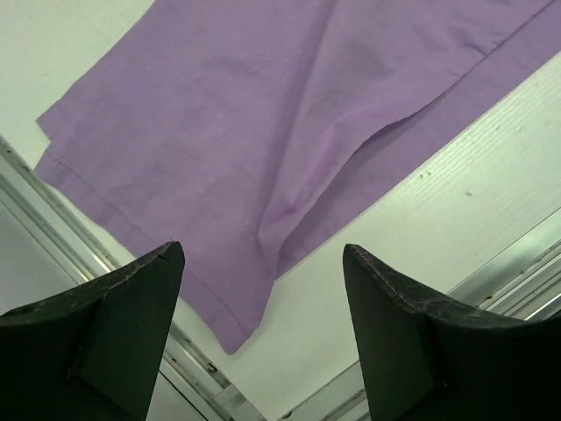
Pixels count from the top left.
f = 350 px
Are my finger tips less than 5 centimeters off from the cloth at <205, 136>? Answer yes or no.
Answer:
no
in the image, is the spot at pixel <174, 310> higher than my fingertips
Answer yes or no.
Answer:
no
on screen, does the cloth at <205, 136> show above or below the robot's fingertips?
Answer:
above
